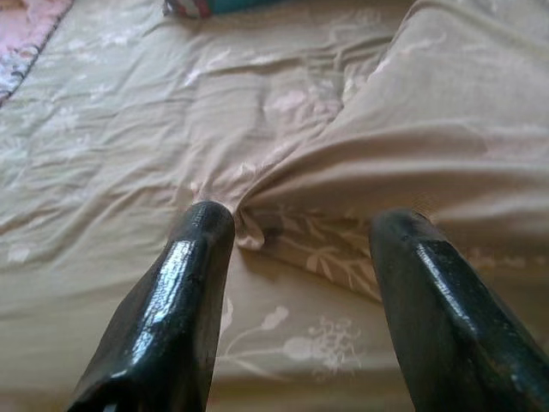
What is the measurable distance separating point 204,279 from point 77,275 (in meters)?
0.419

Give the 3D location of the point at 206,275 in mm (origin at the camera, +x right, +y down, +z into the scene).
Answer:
(-14, 13, 67)

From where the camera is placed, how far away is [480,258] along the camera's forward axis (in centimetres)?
29.2

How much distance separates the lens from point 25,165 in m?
0.561

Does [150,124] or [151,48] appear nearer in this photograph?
[150,124]

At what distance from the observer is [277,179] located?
36.5 centimetres

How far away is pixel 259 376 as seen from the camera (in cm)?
32.3

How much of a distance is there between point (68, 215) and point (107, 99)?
29.7 centimetres

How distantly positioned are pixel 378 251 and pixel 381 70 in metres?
0.434

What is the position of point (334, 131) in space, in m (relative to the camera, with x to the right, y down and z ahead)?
(0.061, -0.081, 0.372)

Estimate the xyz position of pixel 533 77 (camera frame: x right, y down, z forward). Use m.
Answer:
(0.279, -0.142, 0.372)

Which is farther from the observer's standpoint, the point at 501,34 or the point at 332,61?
the point at 332,61

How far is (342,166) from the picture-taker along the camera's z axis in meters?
0.335

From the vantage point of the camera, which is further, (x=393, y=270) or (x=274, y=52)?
(x=274, y=52)

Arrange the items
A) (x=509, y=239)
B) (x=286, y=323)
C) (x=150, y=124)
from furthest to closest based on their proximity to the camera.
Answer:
(x=150, y=124) → (x=286, y=323) → (x=509, y=239)

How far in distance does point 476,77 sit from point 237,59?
0.475 m

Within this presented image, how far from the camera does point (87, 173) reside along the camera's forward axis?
1.744 feet

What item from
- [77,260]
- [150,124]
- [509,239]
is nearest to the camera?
[509,239]

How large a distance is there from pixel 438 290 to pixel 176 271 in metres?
0.049

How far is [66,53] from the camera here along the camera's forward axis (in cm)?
81.9

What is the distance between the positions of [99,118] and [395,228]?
67.4 cm

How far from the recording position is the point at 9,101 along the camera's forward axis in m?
0.697

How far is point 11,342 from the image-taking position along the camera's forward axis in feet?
1.199
